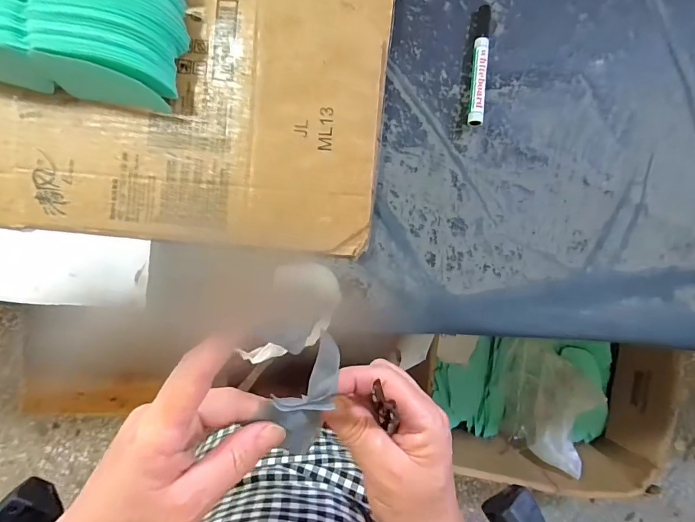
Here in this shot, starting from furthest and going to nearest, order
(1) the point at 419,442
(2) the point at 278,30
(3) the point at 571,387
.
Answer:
(3) the point at 571,387
(2) the point at 278,30
(1) the point at 419,442

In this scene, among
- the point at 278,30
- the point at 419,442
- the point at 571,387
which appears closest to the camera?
the point at 419,442

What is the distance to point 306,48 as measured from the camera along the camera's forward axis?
0.432 meters

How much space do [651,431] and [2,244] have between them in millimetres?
1237

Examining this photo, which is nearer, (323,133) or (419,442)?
(419,442)

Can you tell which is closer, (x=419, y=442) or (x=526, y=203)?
(x=419, y=442)

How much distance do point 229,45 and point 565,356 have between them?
3.387 ft

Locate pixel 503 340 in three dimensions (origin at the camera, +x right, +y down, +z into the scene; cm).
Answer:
(42.0, 21.3, 103.3)

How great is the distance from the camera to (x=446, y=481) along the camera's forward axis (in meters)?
0.241

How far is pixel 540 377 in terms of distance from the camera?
100.6cm

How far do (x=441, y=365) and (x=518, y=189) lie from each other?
654 mm

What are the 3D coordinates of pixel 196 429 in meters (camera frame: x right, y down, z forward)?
(-0.085, 0.095, 0.229)

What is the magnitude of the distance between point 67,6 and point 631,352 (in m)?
1.209

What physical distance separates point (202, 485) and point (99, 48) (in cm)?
41.7

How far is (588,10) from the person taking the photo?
46.2cm

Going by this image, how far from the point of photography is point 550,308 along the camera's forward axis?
450mm

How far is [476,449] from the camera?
3.296ft

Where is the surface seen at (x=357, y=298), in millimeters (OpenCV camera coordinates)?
(13, 43, 452)

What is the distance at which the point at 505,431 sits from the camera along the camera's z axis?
1017mm

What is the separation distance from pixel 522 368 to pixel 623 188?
664 mm

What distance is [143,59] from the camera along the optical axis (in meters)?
0.418

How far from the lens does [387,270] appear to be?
0.455m

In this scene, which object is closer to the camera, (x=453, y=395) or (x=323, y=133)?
(x=323, y=133)
